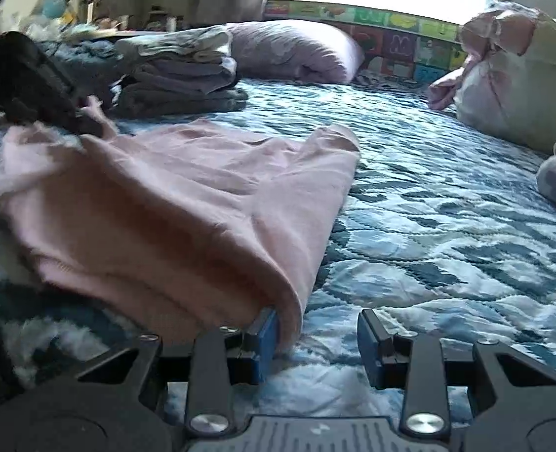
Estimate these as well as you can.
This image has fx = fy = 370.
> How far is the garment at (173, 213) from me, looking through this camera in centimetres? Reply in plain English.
Its depth is about 17.5 cm.
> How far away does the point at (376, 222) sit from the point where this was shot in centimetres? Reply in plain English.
Roughly 28.4 cm from the viewpoint.
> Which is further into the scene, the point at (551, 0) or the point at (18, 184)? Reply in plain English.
The point at (551, 0).
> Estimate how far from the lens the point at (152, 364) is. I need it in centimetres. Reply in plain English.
Looks like 7.7 cm.
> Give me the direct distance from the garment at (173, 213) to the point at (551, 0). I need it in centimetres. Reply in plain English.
Around 202.1 cm, point to point.
